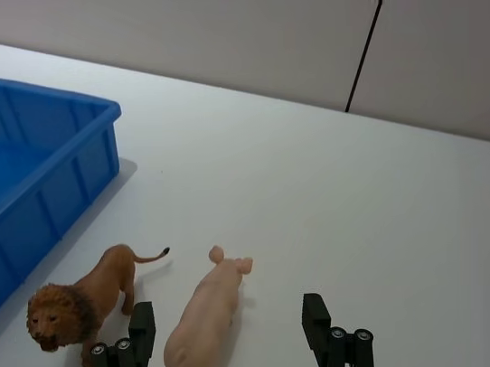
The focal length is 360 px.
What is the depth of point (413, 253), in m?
0.309
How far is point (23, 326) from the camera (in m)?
0.242
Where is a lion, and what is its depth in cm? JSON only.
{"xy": [79, 304], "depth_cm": 18.6}
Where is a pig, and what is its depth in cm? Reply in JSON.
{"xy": [206, 306], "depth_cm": 21.3}
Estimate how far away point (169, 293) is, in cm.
26.8
